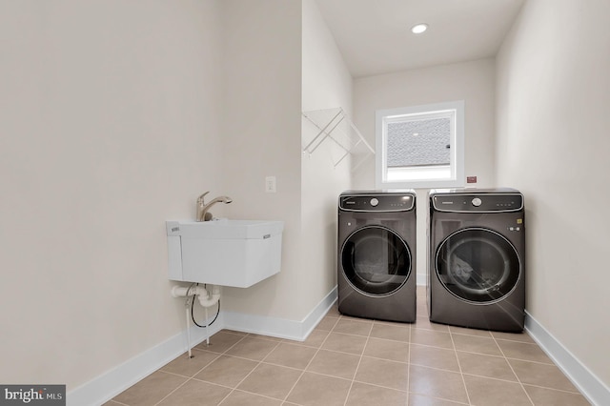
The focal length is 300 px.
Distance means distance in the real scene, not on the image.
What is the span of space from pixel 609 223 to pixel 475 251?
3.18ft

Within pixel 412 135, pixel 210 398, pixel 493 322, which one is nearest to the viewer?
pixel 210 398

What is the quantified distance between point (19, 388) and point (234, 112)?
5.84 ft

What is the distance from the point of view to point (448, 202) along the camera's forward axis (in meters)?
2.22

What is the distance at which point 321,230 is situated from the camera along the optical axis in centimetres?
245

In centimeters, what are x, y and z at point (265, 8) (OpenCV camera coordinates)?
(-27, -133, 207)

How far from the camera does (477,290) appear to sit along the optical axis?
217cm

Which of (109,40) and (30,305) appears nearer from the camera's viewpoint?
(30,305)

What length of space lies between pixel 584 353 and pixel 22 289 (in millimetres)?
2391

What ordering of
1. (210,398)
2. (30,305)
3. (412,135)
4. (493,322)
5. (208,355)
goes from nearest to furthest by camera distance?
(30,305)
(210,398)
(208,355)
(493,322)
(412,135)

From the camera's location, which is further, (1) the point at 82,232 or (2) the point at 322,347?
(2) the point at 322,347

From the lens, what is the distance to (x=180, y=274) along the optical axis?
172 cm

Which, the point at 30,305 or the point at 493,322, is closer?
the point at 30,305

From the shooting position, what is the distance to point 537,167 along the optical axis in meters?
2.01

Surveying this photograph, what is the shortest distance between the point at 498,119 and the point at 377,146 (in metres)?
1.18

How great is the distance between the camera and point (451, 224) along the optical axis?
2.21 metres

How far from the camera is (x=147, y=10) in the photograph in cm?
158

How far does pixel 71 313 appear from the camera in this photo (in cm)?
124

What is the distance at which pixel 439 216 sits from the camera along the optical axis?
2.24 meters

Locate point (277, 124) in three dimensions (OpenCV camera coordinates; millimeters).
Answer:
(-183, -530, 2053)

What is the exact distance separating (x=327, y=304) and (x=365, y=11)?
7.76 ft

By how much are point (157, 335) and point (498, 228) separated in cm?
225

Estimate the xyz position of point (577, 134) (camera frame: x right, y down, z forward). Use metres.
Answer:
(1.36, -0.34, 1.52)
